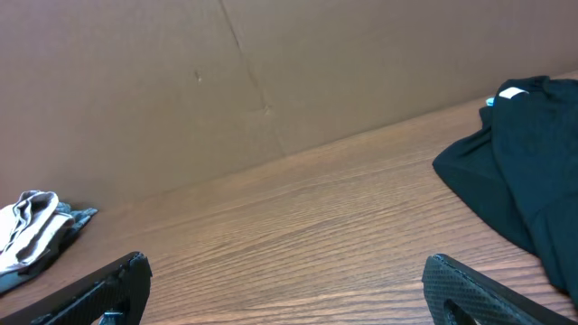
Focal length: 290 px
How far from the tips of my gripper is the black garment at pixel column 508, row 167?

37.0 cm

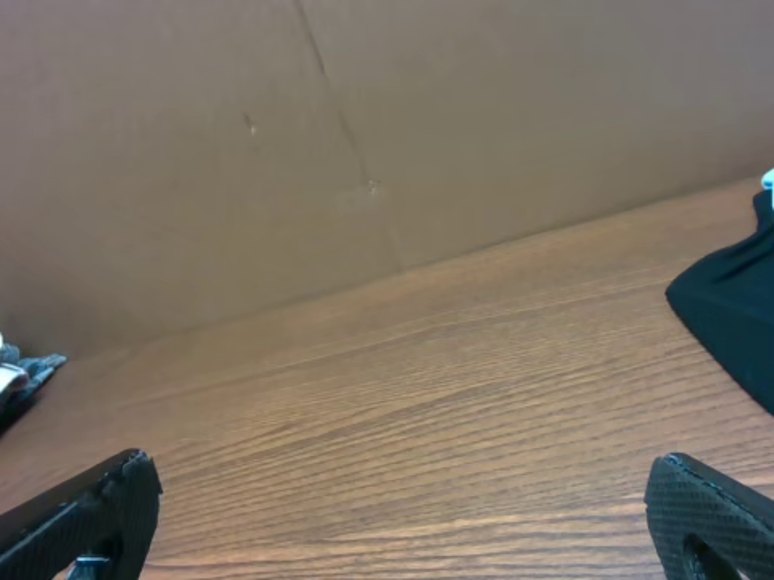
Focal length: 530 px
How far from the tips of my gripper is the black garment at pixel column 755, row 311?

35.6 cm

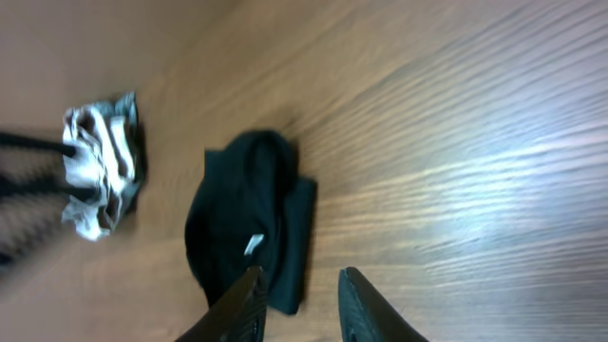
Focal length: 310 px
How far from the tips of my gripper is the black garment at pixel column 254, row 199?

30.1 cm

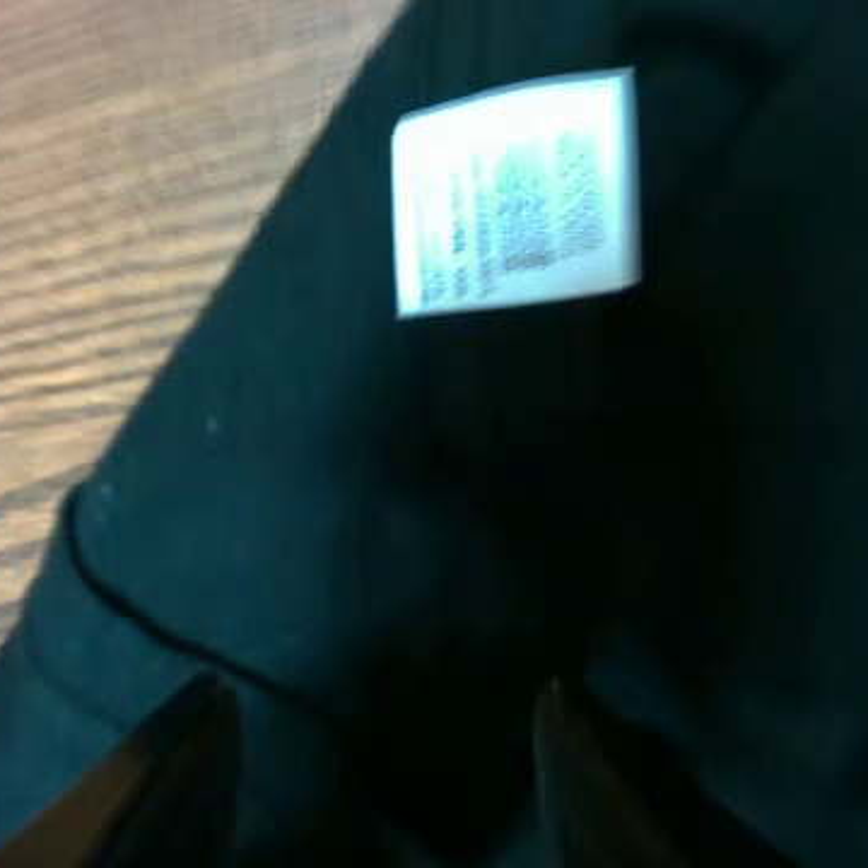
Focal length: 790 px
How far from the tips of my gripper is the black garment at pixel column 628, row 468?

6.0 cm

